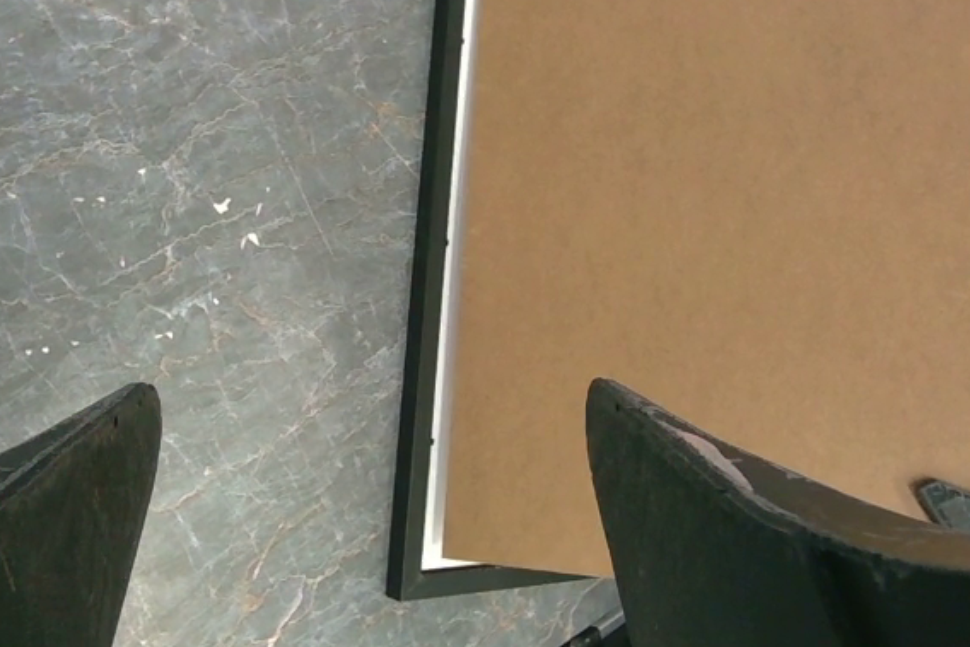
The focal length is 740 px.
### teleop check: sideways distance from claw to the brown backing board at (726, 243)? Report lengths in mm. A rough figure will do. Answer in JSON. Count left as positive.
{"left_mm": -216}

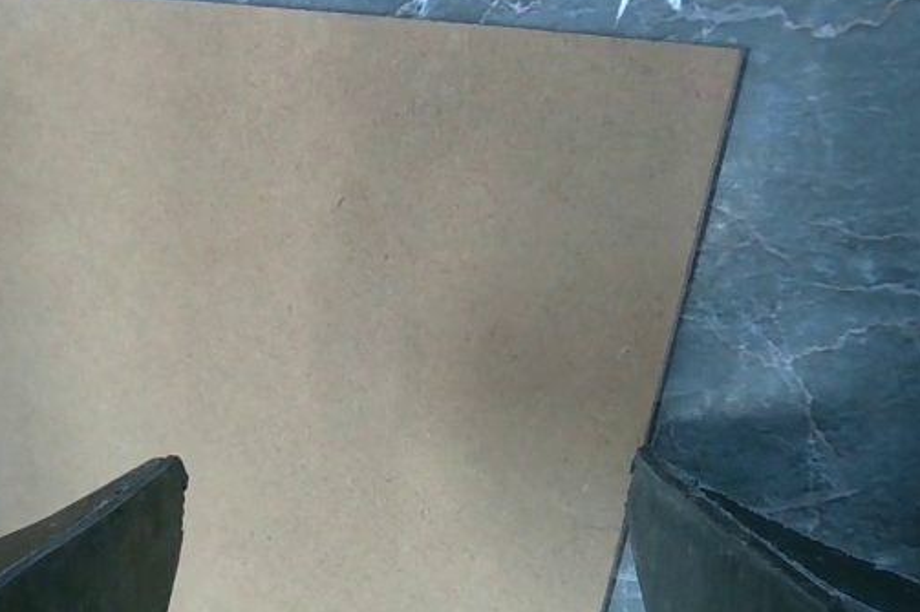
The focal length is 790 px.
### teleop check: sideways distance from claw to the brown backing board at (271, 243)? Report lengths in mm. A rough figure will do. Answer in JSON. Use signs: + is left.
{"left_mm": 34}

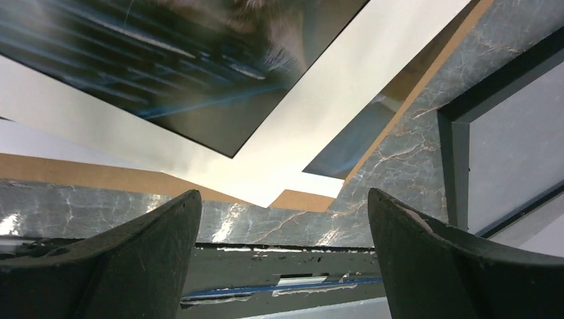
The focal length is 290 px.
### teleop check: sideways distance from claw to the brown backing board at (20, 167)? Report lengths in mm. A rough figure will do. Answer in JSON. Use signs: + is left.
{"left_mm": 115}

